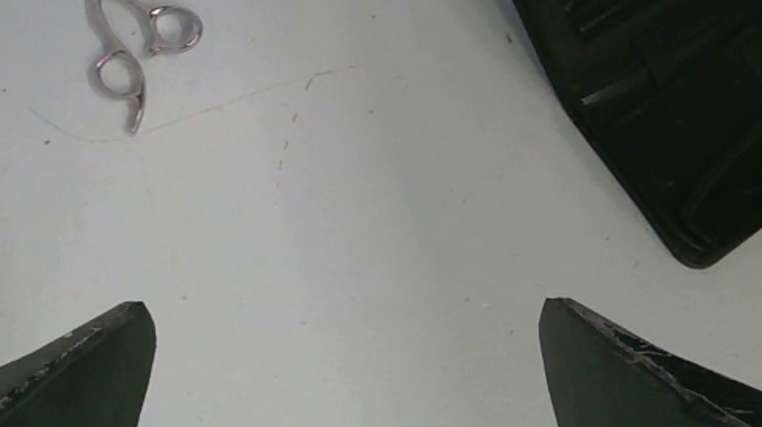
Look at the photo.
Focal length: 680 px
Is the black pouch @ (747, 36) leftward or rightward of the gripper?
right

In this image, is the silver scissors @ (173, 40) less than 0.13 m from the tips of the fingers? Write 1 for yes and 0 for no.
0

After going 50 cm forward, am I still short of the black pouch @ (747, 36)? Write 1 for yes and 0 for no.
0

